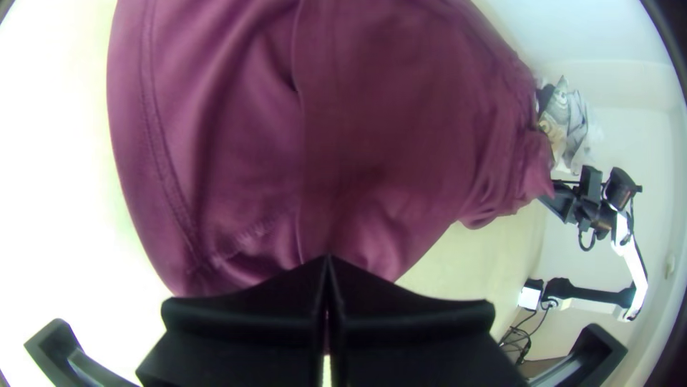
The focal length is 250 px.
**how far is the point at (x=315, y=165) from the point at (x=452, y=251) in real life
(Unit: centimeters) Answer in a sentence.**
The straight-line distance between the point at (x=452, y=251) and the point at (x=315, y=165) is 15.9 centimeters.

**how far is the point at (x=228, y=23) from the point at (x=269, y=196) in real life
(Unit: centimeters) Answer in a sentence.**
The straight-line distance between the point at (x=269, y=196) and the point at (x=228, y=23) is 8.6 centimeters.

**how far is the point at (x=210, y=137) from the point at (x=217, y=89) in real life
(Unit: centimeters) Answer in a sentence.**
The straight-line distance between the point at (x=217, y=89) and the point at (x=210, y=137) is 2.1 centimeters.

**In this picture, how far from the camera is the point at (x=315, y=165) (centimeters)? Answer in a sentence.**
The estimated depth of the point at (x=315, y=165) from the camera is 11.6 centimeters.

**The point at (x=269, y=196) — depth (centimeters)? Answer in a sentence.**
In camera coordinates, the point at (x=269, y=196) has a depth of 10.7 centimeters.

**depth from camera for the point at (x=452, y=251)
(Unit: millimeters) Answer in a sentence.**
From the viewpoint of this photo, the point at (x=452, y=251) is 199 millimeters away.

